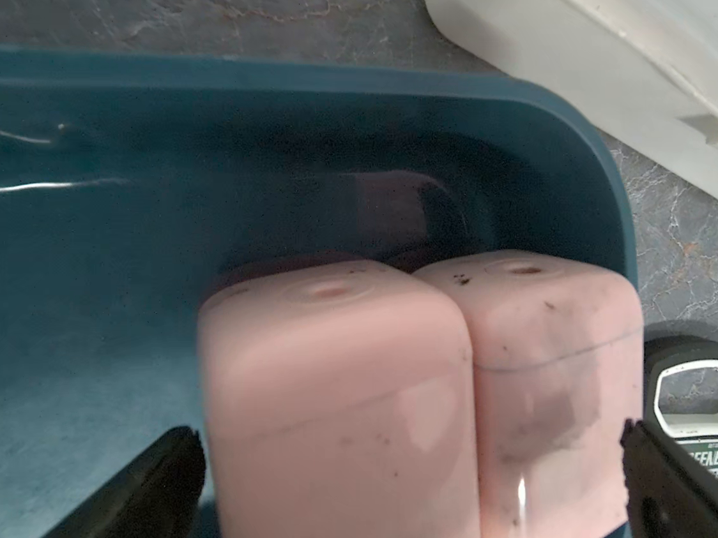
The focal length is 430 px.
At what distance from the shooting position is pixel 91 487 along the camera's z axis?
144 millimetres

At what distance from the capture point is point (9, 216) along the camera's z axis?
4.95 inches

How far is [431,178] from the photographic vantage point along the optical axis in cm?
16.4

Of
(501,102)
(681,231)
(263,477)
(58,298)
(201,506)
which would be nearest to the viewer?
(263,477)

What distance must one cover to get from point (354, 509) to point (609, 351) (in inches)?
2.68

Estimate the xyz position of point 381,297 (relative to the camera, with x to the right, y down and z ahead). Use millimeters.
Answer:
(5, 5, 90)

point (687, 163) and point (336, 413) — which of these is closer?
point (336, 413)

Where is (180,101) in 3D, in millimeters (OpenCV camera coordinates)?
(-34, -31, 85)

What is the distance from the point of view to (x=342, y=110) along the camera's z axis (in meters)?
0.102

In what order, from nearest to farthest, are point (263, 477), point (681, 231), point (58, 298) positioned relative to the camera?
point (263, 477), point (58, 298), point (681, 231)

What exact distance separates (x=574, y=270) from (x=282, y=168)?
9.6cm

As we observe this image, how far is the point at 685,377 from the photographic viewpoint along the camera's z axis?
0.817 ft

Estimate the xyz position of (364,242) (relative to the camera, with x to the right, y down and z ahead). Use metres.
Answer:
(0.003, -0.010, 0.160)

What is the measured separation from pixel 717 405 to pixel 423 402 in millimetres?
289

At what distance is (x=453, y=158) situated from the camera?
0.156 m

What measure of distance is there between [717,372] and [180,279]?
31.6 cm

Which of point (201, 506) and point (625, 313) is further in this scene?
point (201, 506)

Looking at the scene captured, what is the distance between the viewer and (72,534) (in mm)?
77

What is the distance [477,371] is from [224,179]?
9.5cm

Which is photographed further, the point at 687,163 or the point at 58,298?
the point at 687,163

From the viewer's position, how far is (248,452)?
80mm

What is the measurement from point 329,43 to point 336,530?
13.7 centimetres

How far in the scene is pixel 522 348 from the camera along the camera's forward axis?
0.316ft
